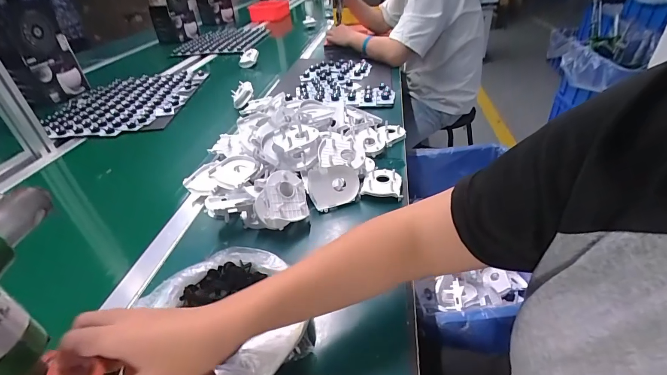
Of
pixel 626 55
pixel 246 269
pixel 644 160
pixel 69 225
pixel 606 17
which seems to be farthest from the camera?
pixel 606 17

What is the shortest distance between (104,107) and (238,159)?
1.862 ft

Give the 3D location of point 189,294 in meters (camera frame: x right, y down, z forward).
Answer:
(-0.173, 0.128, 0.403)

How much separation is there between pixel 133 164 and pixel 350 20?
38.98 inches

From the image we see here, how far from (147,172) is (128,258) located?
277 millimetres

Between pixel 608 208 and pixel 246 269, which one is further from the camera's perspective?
pixel 246 269

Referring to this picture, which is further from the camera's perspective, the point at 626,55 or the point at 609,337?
the point at 626,55

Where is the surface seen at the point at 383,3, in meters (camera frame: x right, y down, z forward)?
(0.188, -0.686, 1.252)

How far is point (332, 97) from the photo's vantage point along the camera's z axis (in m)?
0.884

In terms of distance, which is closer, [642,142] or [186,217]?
[642,142]

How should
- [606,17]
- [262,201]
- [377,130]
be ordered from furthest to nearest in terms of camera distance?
1. [606,17]
2. [377,130]
3. [262,201]

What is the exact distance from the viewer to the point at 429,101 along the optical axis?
1.231 m

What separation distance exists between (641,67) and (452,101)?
83.6 cm

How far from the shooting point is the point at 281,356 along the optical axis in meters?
0.329

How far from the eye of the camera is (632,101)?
0.190 metres

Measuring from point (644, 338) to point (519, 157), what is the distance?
0.431ft

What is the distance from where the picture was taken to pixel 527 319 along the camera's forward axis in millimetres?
258

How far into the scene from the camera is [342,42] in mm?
1262

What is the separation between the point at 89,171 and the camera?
0.833 meters

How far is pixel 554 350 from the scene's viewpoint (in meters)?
0.227

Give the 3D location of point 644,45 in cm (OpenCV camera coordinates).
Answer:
(123.7, -56.3, 133.5)

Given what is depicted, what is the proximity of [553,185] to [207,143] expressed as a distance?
2.745 ft

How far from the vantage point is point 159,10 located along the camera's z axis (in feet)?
4.924
